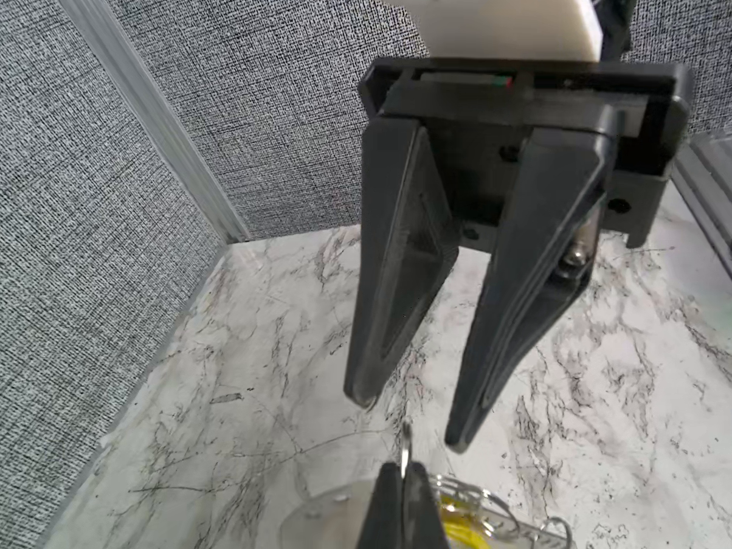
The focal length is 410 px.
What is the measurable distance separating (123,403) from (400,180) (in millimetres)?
593

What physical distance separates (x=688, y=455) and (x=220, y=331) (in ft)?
1.784

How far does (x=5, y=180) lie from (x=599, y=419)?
2.203ft

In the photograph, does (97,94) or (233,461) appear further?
(97,94)

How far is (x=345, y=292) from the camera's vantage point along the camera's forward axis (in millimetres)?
567

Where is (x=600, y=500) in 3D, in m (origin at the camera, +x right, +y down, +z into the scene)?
(0.180, 0.161, 0.305)

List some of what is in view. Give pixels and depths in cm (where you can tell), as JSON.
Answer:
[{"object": "wire ring", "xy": [406, 442]}, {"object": "table", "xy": [619, 384], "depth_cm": 35.5}]

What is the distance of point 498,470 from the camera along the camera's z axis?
34.6 cm

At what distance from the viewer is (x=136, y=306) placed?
2.081ft

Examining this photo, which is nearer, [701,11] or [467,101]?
[467,101]

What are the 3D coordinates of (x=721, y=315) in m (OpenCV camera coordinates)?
(0.337, 0.036, 0.360)

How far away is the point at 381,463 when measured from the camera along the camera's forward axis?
1.273 feet

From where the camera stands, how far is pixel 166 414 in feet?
1.736

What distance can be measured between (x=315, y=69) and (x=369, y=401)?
1.837ft

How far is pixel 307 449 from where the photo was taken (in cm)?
42.5

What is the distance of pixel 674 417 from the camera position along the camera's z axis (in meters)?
0.322

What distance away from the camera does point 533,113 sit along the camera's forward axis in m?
0.105
